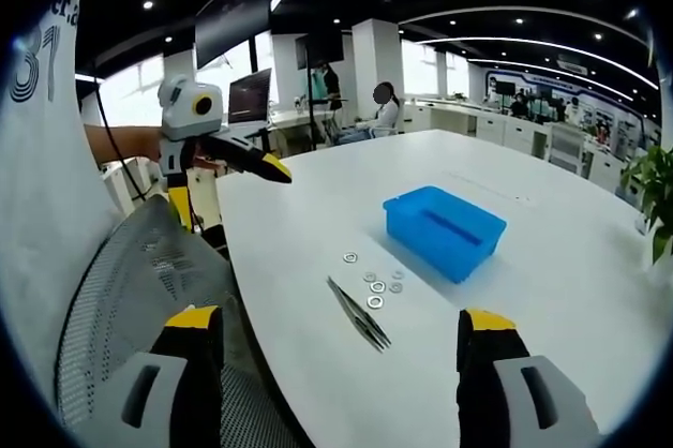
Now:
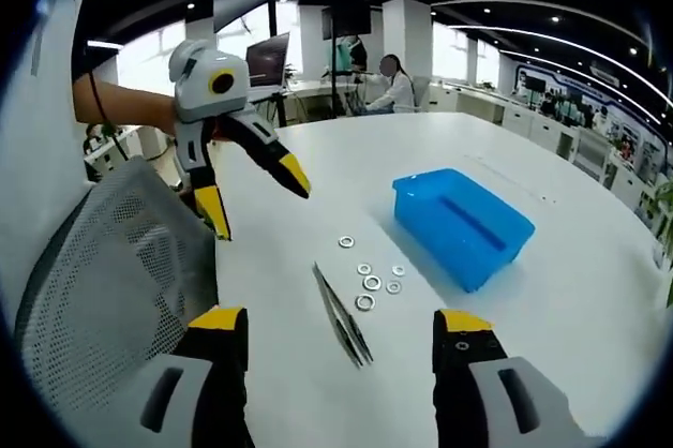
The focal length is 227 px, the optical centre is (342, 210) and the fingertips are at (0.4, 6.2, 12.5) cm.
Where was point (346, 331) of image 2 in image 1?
[366, 325]
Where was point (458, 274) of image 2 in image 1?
[446, 270]
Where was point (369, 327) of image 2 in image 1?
[382, 320]
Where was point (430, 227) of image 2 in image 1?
[418, 237]
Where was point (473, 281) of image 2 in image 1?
[459, 274]
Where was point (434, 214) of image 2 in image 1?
[420, 226]
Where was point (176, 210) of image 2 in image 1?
[195, 244]
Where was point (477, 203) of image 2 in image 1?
[455, 211]
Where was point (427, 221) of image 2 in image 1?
[414, 232]
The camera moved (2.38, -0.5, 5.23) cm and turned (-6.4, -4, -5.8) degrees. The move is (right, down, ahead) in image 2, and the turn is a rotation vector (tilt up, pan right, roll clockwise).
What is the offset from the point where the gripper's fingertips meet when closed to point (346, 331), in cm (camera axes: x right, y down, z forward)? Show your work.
Match in image 1: (366, 325)
Lens distortion: small
With the camera's turn undone = (366, 325) rotated by (6.4, 4, 5.8) degrees = (371, 298)
Disparity in y = 298 - 331 = -33 px
Pixels from centre = 298 - 210 = 88 px
Depth = (focal length * move down - pixels from centre * move ahead) / disparity = (227 * (-0.5) - 88 * 5.23) / (-33) = (-113.5 - 460.24) / (-33) = -573.74 / (-33) = 17.4 cm
Right of the camera: about 0.3 cm
Down from the camera: about 10.4 cm
Offset = (right, down, depth) - fingertips = (0.3, 10.4, 17.4) - (0.4, 6.2, 12.5) = (-0.1, 4.2, 4.9) cm
If I closed now, would that point be between the fingertips? no
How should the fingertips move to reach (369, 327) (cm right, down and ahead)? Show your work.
Match in image 1: (382, 320)
Lens distortion: small
With the camera's turn undone = (382, 320) rotated by (6.4, 4, 5.8) degrees = (387, 295)
Disparity in y = 295 - 327 = -32 px
Pixels from centre = 295 - 210 = 85 px
Depth = (focal length * move down - pixels from centre * move ahead) / disparity = (227 * (-0.5) - 85 * 5.23) / (-32) = (-113.5 - 444.55) / (-32) = -558.05 / (-32) = 17.4 cm
Right of the camera: about 2.3 cm
Down from the camera: about 9.9 cm
Offset = (right, down, depth) - fingertips = (2.3, 9.9, 17.4) - (0.4, 6.2, 12.5) = (1.9, 3.7, 4.9) cm
If I closed now, would that point be between the fingertips? no
